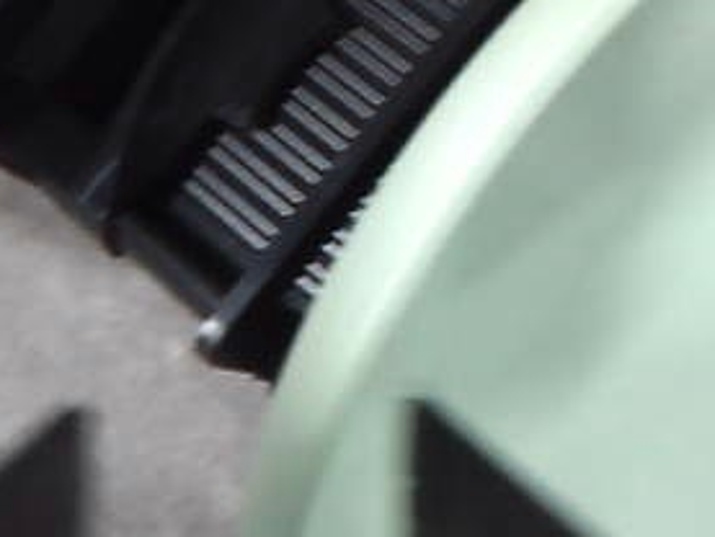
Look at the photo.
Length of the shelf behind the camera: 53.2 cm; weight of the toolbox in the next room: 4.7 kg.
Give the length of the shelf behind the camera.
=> 53.2 cm
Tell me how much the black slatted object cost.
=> The photo can't show what the black slatted object cost.
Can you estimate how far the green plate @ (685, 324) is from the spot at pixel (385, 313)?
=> 7.4 cm
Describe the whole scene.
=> A large pale green object with a curved rim fills the right side of the photo, partly covering a black object with rows of grey slats. Both are over a greyish surface, and two dark pointed shapes, probably the gripper's fingers, show at the bottom edge. The picture is rather blurry.
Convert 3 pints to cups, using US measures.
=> 6 cups
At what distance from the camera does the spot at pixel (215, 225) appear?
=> 25.2 cm
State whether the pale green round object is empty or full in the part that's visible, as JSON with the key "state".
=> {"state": "empty"}
